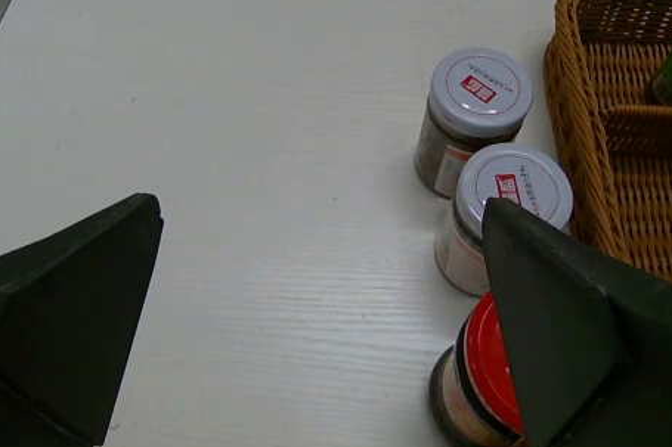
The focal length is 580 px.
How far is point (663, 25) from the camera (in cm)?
46.7
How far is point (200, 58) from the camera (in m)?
0.484
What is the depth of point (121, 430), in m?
0.335
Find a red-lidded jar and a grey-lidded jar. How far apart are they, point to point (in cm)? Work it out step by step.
Red-lidded jar: pixel (473, 403), depth ≈ 23.8 cm
Grey-lidded jar: pixel (479, 102), depth ≈ 34.1 cm
Offset in the image plane ≈ 13.4 cm
Depth offset = 34.1 − 23.8 = 10.3 cm
Distance = √(offset in the image plane² + depth offset²) = √(13.4² + 10.3²) = 16.9 cm
